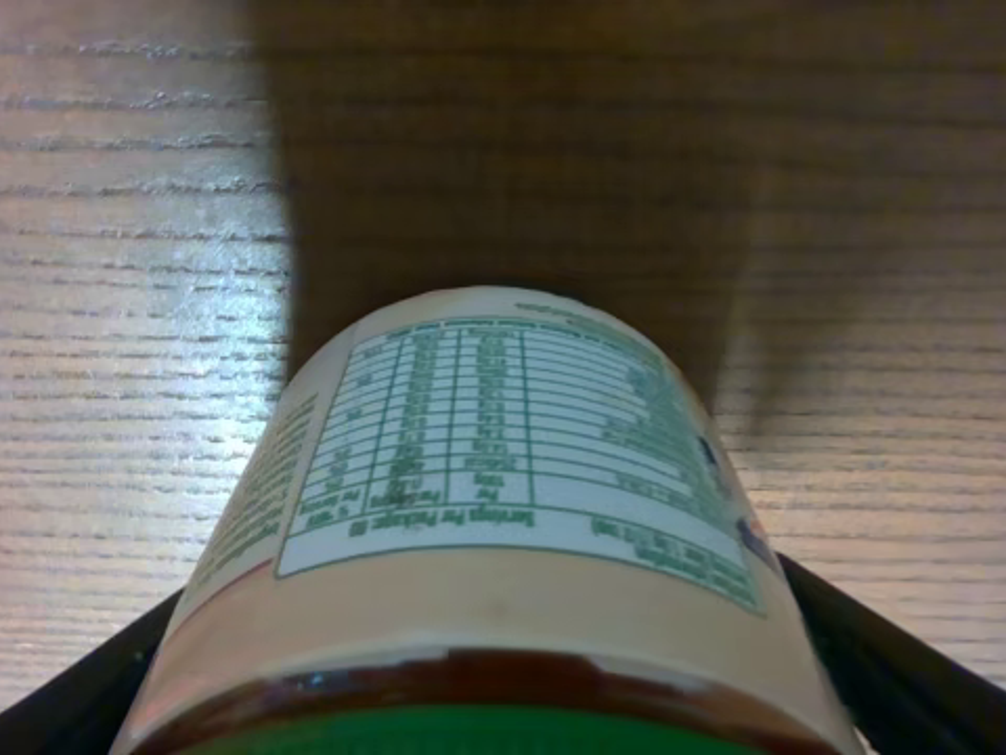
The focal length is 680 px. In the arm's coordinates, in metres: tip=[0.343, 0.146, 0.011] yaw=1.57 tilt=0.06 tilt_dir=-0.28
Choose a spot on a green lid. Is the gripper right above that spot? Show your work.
Green lid: pixel (428, 722)
Going straight down, the gripper lands at: (478, 517)
Offset right in the image ≈ -0.002 m
Offset up in the image ≈ 0.033 m (measured in the arm's xy plane; from this camera angle, the point appears below the landing spot)
Image right, in the arm's axes = (cos(yaw), sin(yaw)) = (cos(1.57), sin(1.57)) = (0.001, 1.000)
Image up, in the arm's axes = (-sin(yaw), cos(yaw)) = (-1.000, 0.001)
Move = offset right · image right + offset up · image up = -0.002 · (0.001, 1.000) + 0.033 · (-1.000, 0.001) = (-0.033, -0.002) m
Target = tip + move = (0.343, 0.146) + (-0.033, -0.002) = (0.310, 0.144) m
Distance to move = √((-0.033)² + (-0.002)²) = 0.033 m
Lined up (within 0.02 m)? 0.033 ≥ 0.02, so no
